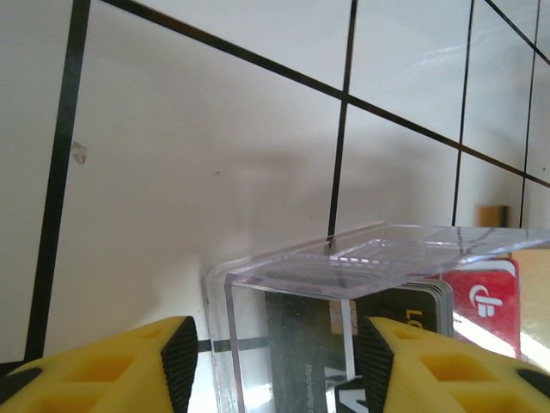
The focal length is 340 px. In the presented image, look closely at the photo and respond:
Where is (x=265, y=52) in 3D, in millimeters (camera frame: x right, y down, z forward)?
(-3, -56, 122)

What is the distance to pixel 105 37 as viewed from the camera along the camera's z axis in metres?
0.09

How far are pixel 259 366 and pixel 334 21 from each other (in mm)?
141

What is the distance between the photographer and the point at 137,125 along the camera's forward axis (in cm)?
9.8

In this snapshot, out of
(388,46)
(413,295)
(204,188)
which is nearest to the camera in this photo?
(413,295)

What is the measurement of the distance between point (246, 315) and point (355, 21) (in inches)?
5.16

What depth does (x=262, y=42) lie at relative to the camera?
122 millimetres

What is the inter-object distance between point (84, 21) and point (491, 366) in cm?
12.4

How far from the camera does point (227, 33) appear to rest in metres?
0.11

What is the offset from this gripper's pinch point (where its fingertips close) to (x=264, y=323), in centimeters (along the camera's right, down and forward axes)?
(-0.5, 0.8, 3.1)

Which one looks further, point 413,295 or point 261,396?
point 261,396

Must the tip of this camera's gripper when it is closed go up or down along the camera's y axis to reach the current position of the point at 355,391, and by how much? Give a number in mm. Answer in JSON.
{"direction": "down", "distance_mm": 20}

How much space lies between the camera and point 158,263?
10.3 centimetres

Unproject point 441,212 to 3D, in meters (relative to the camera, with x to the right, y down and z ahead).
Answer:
(0.096, 0.003, 0.193)

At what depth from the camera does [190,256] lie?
0.356ft

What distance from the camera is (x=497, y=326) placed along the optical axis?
0.351ft

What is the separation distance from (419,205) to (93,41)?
6.33 inches

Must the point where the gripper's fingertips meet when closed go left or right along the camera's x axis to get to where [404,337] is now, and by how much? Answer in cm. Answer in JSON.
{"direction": "right", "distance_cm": 2.9}

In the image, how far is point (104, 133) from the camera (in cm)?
9.3

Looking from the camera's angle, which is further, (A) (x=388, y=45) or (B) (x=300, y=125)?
(A) (x=388, y=45)

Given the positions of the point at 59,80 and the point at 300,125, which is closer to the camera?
the point at 59,80

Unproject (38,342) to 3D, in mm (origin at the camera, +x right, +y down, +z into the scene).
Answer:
(-60, 34, 86)

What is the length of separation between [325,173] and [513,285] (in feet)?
0.24

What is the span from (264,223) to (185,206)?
0.100ft

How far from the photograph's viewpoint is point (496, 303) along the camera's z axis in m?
0.11

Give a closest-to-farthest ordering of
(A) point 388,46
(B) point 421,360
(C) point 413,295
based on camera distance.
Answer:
1. (B) point 421,360
2. (C) point 413,295
3. (A) point 388,46

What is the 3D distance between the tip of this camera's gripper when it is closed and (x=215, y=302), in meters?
0.03
